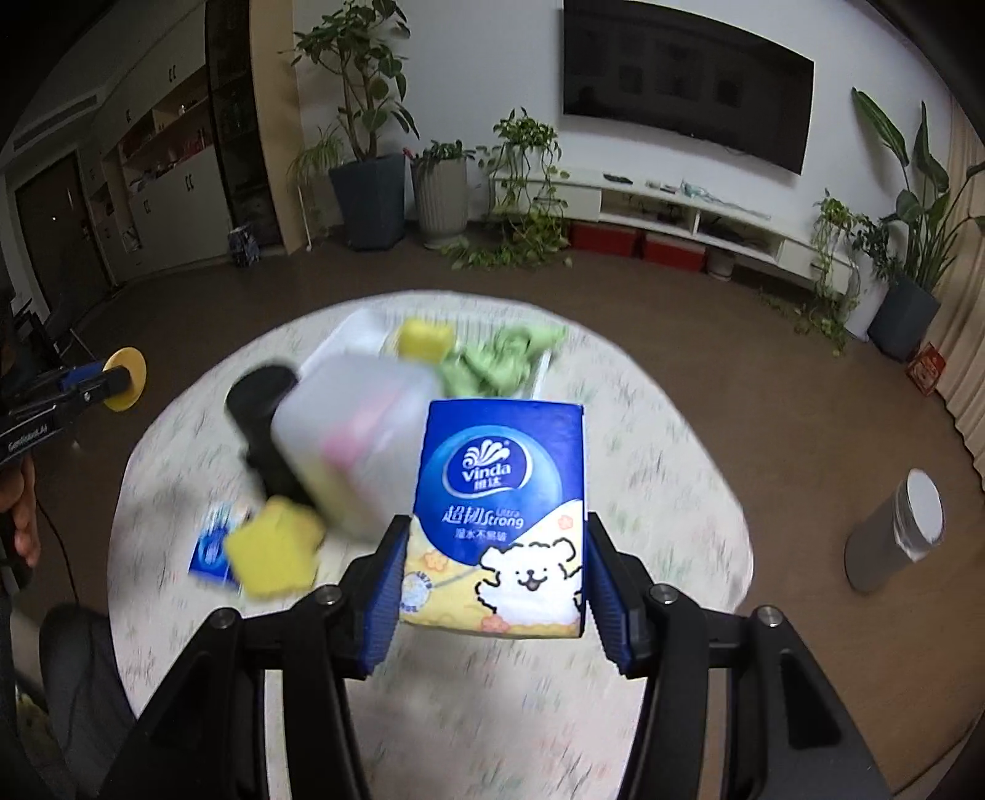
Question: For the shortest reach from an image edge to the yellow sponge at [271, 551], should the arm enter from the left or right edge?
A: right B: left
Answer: B

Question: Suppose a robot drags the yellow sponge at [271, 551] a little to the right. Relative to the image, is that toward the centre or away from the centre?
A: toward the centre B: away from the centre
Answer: A

